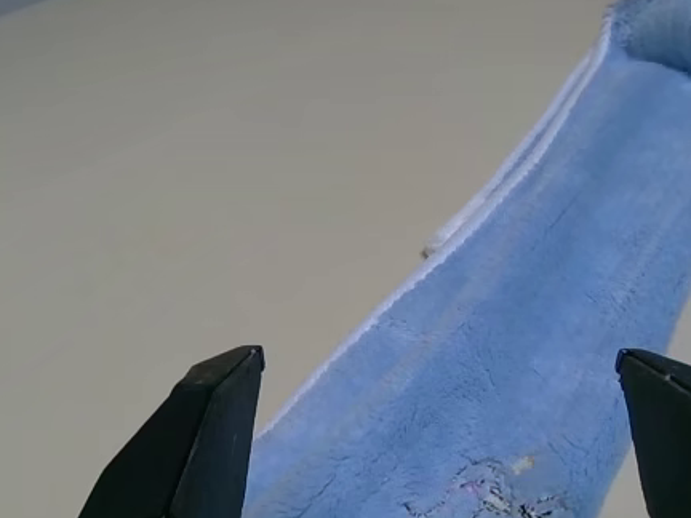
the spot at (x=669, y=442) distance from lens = 94 millimetres
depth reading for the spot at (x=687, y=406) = 91 millimetres
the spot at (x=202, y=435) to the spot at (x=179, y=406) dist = 7 millimetres
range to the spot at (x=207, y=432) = 86 millimetres
